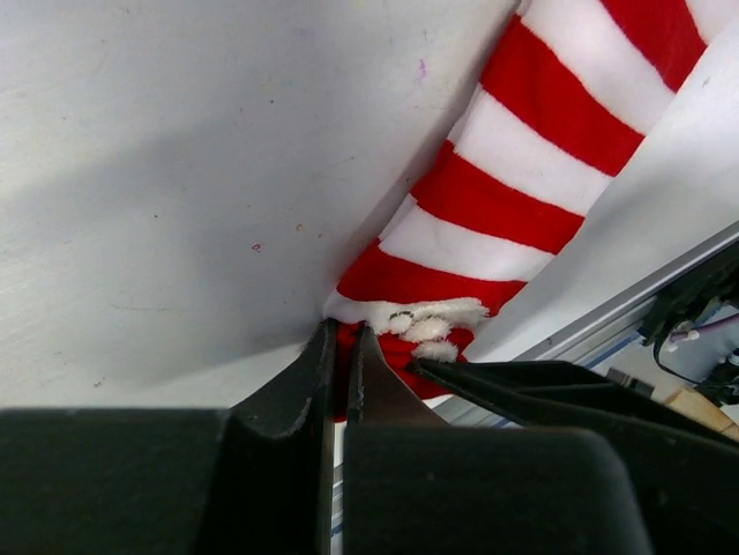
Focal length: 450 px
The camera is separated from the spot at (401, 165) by 12 cm.
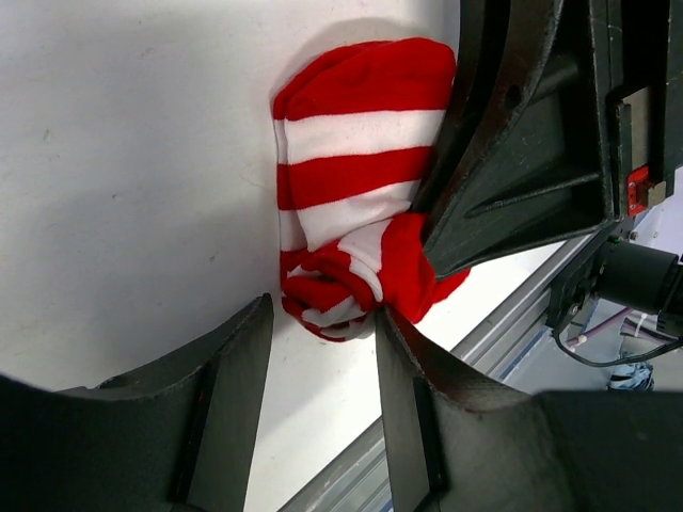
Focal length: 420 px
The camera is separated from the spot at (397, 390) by 9 cm.
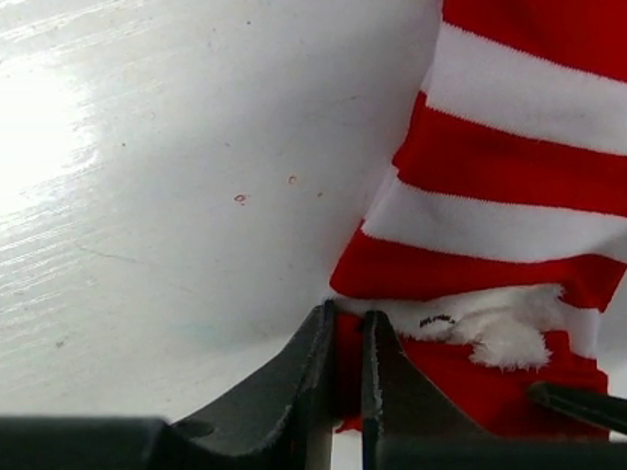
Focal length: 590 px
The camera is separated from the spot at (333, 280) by 15 cm.
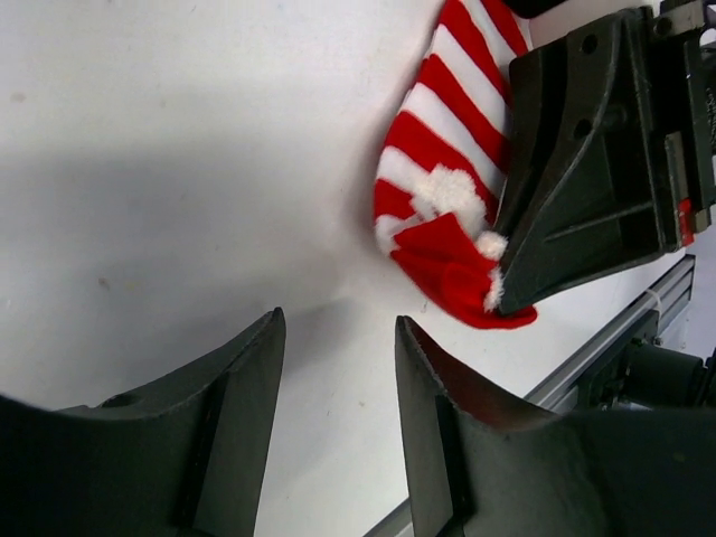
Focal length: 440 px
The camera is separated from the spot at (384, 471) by 23 cm.
